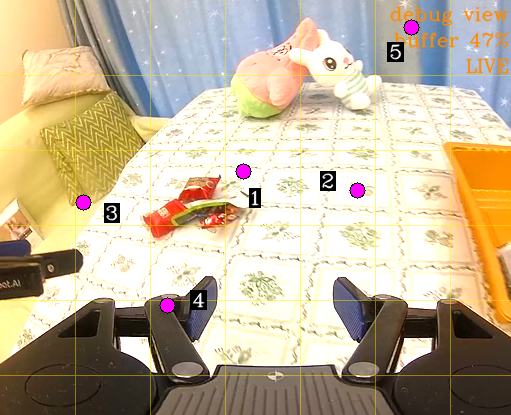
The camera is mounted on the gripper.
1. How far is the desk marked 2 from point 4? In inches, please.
14
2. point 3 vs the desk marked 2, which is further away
point 3
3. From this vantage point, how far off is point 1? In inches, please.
19
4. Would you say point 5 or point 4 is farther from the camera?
point 5
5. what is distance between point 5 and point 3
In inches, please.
53
